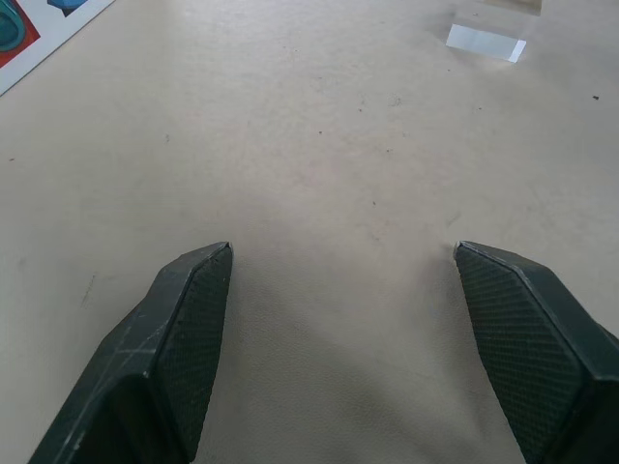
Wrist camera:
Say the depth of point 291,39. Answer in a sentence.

Point 291,39 sits about 6.1in away.

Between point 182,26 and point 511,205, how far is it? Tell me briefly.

approx 5.6in

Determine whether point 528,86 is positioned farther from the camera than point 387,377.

yes

